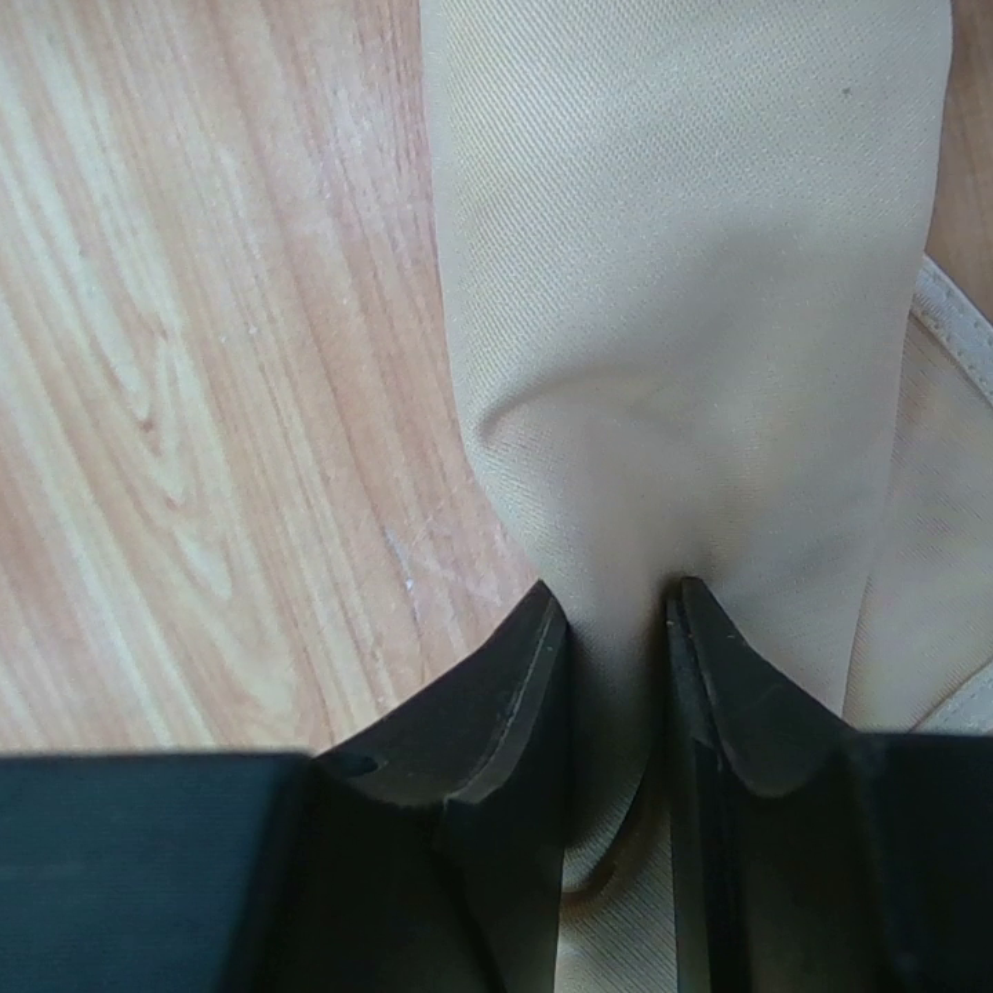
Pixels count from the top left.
left or right of the jaws: the cloth located at (x=755, y=436) right
